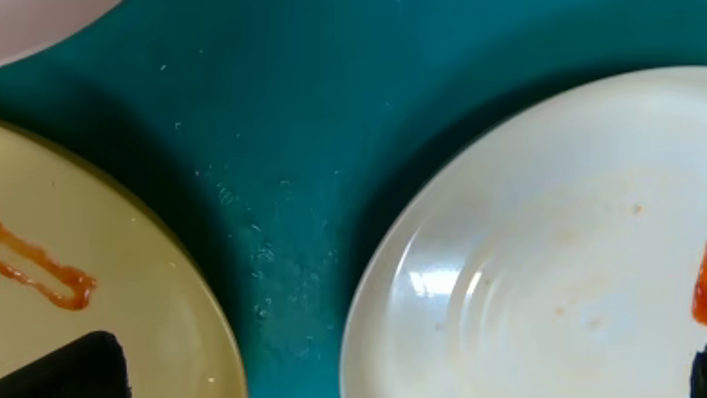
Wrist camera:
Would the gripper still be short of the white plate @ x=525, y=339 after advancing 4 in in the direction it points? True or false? False.
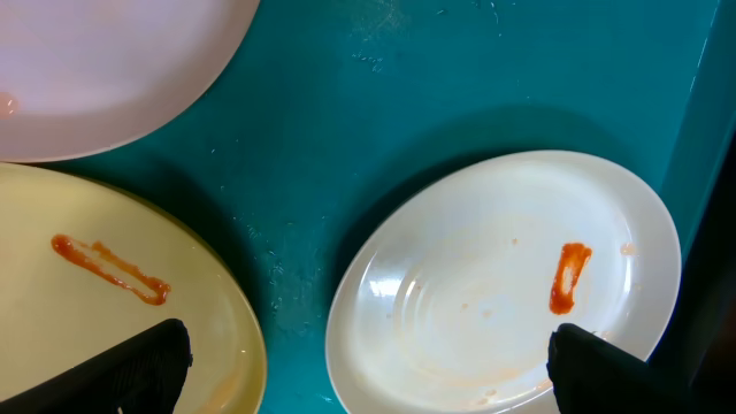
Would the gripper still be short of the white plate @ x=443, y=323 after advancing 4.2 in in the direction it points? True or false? False.
